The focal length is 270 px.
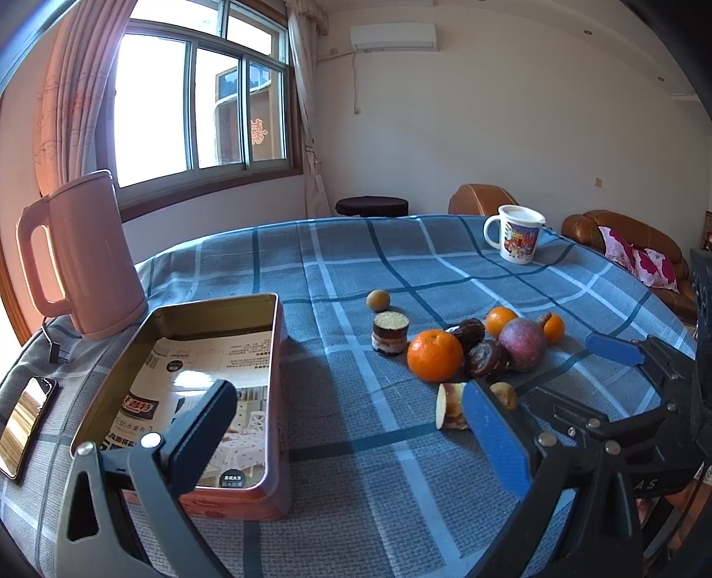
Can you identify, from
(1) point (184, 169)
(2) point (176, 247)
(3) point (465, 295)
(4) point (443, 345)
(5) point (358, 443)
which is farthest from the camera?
(1) point (184, 169)

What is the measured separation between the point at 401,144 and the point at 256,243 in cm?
229.8

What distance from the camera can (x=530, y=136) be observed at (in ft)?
5.674

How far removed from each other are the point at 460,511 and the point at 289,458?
116mm

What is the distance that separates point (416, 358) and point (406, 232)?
33.6cm

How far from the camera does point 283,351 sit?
0.258m

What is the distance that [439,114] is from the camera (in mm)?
1920

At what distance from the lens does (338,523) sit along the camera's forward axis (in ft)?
0.387

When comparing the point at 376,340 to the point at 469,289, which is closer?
the point at 376,340

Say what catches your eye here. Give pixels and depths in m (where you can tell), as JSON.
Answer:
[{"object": "open pink tin", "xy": [191, 391], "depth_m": 0.205}, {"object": "phone", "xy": [26, 423]}, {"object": "white cartoon mug", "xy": [516, 233], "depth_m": 0.424}, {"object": "pink kettle", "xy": [85, 257]}, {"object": "cut dark cylinder", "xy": [390, 333], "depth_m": 0.240}, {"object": "purple round fruit", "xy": [523, 343], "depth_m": 0.194}]

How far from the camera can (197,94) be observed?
1047 mm

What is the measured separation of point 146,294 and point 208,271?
0.130 metres

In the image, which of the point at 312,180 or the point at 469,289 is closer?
the point at 469,289

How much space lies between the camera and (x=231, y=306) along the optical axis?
26.4cm

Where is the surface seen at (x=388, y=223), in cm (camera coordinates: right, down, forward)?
(7.6, -15.2, 49.4)

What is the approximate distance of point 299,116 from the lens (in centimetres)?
196.2

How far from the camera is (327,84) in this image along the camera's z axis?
2.001 m

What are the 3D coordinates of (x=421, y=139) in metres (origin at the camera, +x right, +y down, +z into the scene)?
(0.668, -1.509, 2.094)
